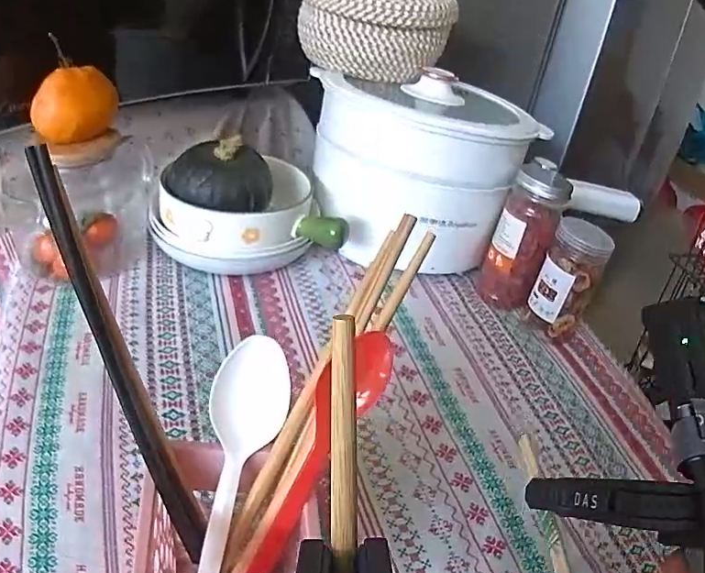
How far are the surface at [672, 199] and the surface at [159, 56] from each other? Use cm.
approx. 264.9 cm

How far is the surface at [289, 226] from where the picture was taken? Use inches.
approx. 20.7 in

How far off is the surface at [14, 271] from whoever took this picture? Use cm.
approx. 49.9 cm

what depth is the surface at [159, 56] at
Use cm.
approx. 60.1 cm

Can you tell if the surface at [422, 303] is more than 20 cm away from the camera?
yes

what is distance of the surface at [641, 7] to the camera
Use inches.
approx. 27.1 in

